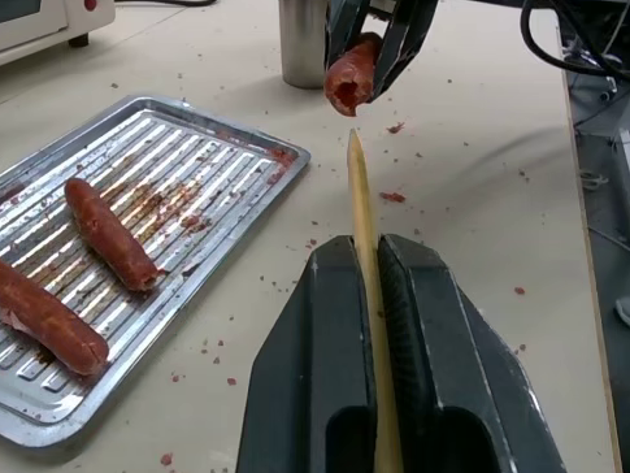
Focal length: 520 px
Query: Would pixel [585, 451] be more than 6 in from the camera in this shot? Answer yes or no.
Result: Yes
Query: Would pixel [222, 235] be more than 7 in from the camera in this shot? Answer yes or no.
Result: Yes
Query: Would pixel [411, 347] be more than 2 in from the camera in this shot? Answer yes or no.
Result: Yes
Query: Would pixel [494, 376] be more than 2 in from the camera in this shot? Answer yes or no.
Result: Yes
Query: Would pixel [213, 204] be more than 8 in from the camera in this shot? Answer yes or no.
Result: Yes
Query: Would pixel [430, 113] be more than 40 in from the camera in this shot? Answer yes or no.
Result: No
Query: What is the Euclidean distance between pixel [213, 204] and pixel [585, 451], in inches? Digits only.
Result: 8.4
